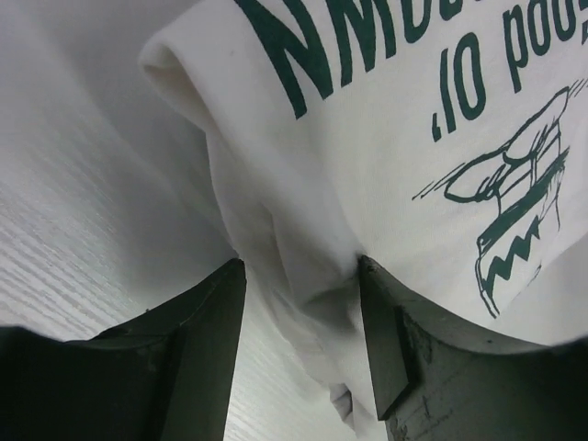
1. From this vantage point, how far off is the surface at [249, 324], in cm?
The surface at [249, 324] sits about 16.0 centimetres away.
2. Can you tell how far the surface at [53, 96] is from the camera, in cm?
The depth is 9.8 centimetres.
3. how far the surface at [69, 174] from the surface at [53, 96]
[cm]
2.2 centimetres or so.
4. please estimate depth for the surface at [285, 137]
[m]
0.101 metres, roughly.
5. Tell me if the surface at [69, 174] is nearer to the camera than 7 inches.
Yes
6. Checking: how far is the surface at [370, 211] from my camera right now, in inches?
Around 5.2 inches.
